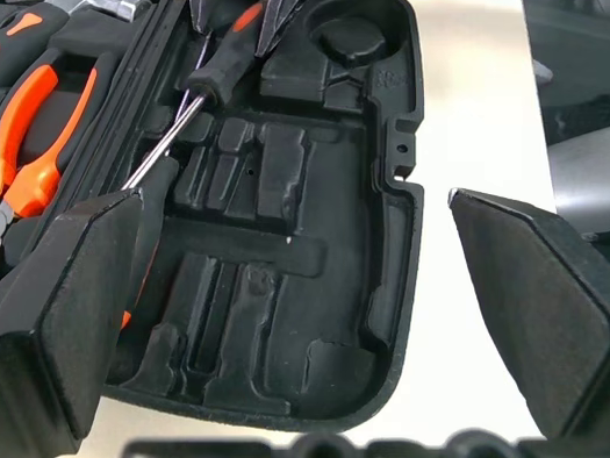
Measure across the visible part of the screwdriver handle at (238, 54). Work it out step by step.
Real size ~ 2.1 cm
Edges: (222, 41), (251, 65)
Size in pixels = sqrt((251 - 222)**2 + (65 - 41)**2) = 38 px
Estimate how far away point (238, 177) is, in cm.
21.7
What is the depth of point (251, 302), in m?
0.18
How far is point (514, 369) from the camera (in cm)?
7.8
